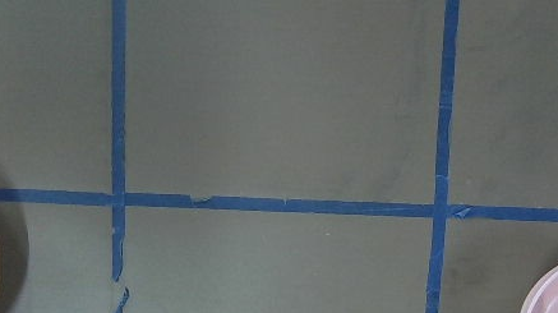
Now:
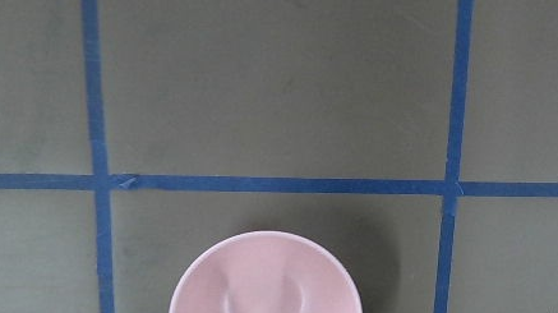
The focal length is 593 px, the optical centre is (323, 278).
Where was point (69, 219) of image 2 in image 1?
[409, 242]
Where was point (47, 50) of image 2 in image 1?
[411, 100]
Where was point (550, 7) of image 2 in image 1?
out of view
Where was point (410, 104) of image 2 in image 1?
out of view
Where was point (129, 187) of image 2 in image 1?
[464, 215]
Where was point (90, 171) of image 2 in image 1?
[432, 201]
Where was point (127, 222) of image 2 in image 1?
[457, 247]
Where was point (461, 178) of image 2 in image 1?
out of view
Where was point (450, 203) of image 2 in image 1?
out of view
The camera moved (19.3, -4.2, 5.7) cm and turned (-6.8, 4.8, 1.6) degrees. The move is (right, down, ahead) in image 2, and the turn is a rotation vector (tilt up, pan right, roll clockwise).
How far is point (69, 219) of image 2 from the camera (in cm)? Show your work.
Match in image 1: (409, 242)
Lens distortion: small
Corrected for the turn = (409, 242) rotated by (6.8, -4.8, -1.6) degrees = (358, 169)
Shift in x = 358 - 69 = 289 px
Pixels from centre = 358 - 323 = 35 px
Depth = (focal length × move right - pixels from centre × move ahead) / shift = (593 × 19.3 - 35 × 5.7) / 289 = (11444.9 - 199.5) / 289 = 11245.4 / 289 = 38.9 cm
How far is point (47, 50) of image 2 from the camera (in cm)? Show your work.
Match in image 1: (411, 100)
Lens distortion: small
Corrected for the turn = (411, 100) rotated by (6.8, -4.8, -1.6) degrees = (357, 20)
Shift in x = 357 - 47 = 310 px
Pixels from centre = 357 - 323 = 34 px
Depth = (focal length × move right - pixels from centre × move ahead) / shift = (593 × 19.3 - 34 × 5.7) / 310 = (11444.9 - 193.8) / 310 = 11251.1 / 310 = 36.3 cm
